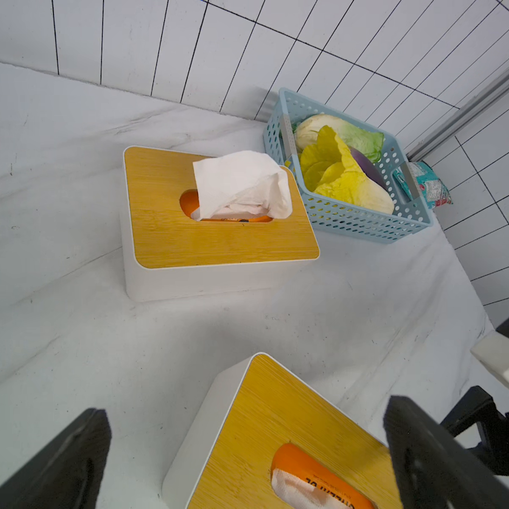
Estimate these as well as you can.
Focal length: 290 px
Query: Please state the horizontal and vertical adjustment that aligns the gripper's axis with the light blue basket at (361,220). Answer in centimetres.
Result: right 21.2, down 7.5
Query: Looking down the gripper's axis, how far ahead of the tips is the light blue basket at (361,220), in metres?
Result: 0.378
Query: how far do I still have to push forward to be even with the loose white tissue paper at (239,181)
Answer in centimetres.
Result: 20.6
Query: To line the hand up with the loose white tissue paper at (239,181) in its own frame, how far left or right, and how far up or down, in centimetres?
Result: right 0.9, up 2.5
